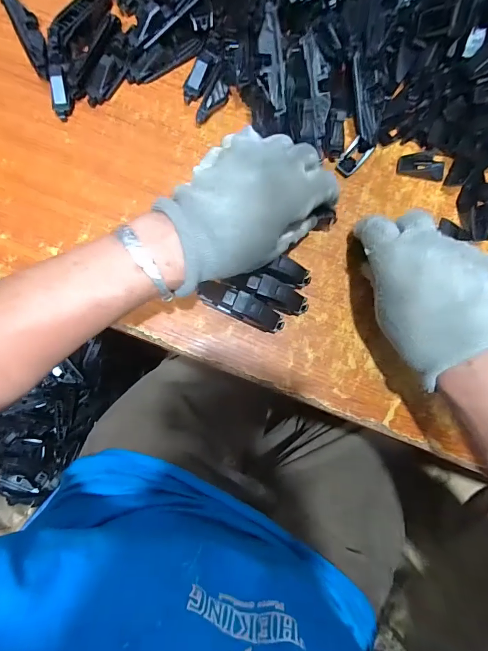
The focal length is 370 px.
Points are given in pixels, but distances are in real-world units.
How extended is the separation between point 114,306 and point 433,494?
51.5 cm

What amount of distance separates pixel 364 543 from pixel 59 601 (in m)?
0.33

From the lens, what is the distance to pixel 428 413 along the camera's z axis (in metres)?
0.33

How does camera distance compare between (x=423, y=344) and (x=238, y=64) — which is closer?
(x=423, y=344)

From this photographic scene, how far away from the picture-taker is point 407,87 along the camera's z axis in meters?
0.36

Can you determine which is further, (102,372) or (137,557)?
(102,372)

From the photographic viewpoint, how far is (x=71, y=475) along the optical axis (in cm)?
38.5

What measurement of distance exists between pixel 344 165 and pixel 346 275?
100 millimetres

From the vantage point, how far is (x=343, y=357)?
0.33 metres

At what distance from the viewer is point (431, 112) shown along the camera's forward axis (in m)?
0.36

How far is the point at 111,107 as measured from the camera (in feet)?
1.13

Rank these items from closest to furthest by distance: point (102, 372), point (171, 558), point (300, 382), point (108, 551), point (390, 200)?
point (108, 551) < point (171, 558) < point (300, 382) < point (390, 200) < point (102, 372)

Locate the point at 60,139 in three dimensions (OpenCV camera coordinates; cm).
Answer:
(-16.9, -16.5, 33.3)

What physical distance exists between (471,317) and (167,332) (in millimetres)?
222

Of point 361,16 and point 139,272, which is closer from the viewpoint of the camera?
point 139,272

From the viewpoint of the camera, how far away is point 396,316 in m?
0.28

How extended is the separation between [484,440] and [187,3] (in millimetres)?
412

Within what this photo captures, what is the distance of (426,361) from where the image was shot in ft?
0.87

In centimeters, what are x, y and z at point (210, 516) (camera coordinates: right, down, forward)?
(-3.5, 18.6, 33.7)

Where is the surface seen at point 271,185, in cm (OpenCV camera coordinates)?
(1.5, -9.1, 26.0)

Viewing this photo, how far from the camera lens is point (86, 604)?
0.18m

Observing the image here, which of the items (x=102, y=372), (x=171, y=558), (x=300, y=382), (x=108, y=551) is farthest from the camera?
(x=102, y=372)

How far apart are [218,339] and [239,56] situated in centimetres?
23.7
